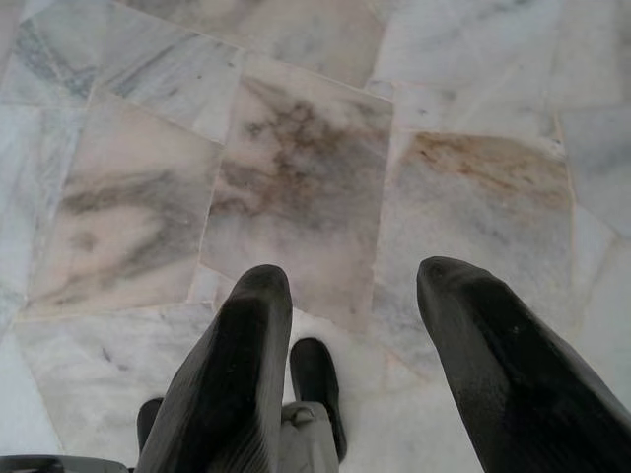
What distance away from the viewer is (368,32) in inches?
31.55

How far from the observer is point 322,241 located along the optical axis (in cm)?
71.8

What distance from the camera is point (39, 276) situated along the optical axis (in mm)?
767

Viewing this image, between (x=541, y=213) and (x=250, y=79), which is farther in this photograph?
(x=250, y=79)

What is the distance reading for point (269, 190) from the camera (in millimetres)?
749

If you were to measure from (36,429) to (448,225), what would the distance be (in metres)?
0.811

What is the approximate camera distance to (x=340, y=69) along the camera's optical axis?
78.8 cm

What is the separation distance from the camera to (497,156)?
0.723 metres

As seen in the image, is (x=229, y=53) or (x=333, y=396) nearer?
(x=333, y=396)

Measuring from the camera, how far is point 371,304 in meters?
0.687

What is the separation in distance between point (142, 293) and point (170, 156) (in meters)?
0.271

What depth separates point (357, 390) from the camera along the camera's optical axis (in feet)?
2.173

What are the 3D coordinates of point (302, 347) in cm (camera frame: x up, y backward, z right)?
(-18.8, -67.0, -2.1)

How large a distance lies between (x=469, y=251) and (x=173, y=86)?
674 millimetres

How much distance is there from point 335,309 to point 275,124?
37.4cm

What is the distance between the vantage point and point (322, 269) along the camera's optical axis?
708 millimetres

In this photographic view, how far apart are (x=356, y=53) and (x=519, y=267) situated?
0.509 metres

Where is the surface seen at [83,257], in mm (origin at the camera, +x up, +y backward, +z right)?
(-42, -765, -446)

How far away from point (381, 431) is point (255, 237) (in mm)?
390

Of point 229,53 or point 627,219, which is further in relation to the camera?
point 229,53

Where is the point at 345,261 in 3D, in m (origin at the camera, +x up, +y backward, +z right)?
(-0.047, -0.707, 0.055)
